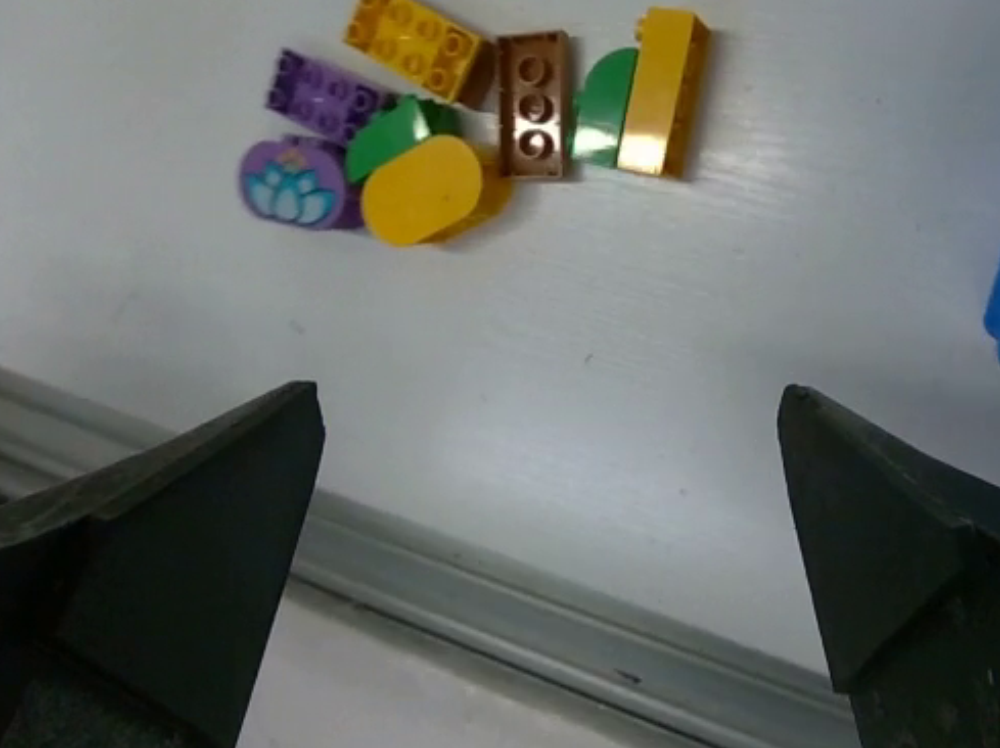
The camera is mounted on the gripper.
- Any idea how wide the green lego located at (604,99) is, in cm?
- About 2.2 centimeters.
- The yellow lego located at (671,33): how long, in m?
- About 0.064 meters.
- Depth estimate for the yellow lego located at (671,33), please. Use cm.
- About 31.2 centimeters.
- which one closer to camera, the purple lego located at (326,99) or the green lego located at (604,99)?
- The green lego.
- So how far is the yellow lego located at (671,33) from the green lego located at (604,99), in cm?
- About 3.7 centimeters.
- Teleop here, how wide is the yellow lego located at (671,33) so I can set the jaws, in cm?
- About 2.7 centimeters.
